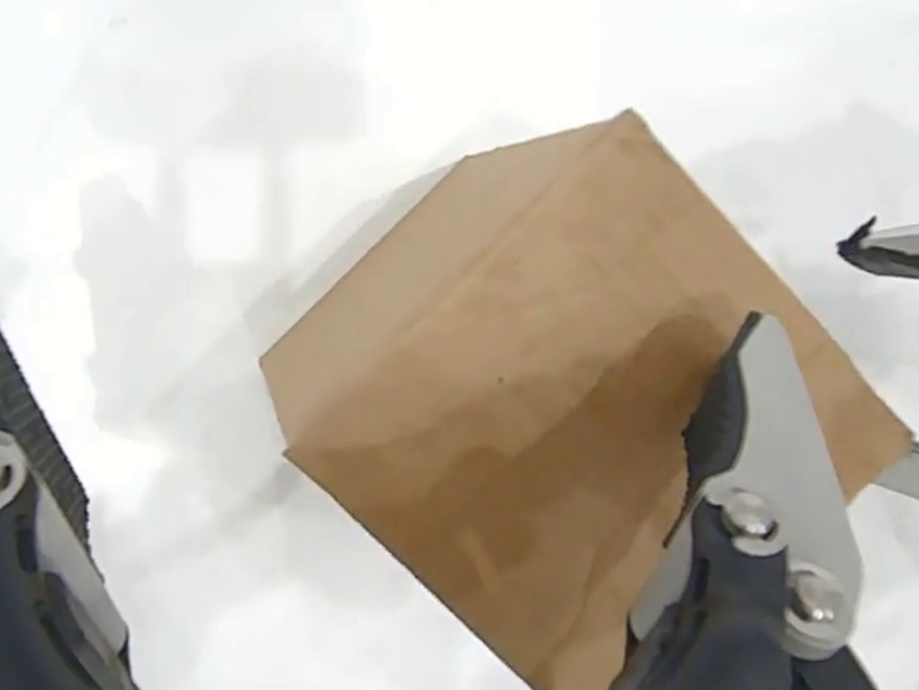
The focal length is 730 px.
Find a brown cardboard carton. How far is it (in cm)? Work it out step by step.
Pixel: (494, 384)
Edges: (396, 556), (751, 248)
Span in the image = √((751 - 396)² + (556 - 248)²) = 470 px
Actual span ≈ 7.7 cm
Distance from the camera = focal length × actual span / span in the image = 730 × 7.7 / 470 = 12.0 cm
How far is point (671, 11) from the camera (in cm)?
20.5
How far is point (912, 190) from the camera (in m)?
0.229
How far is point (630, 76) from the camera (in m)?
0.204
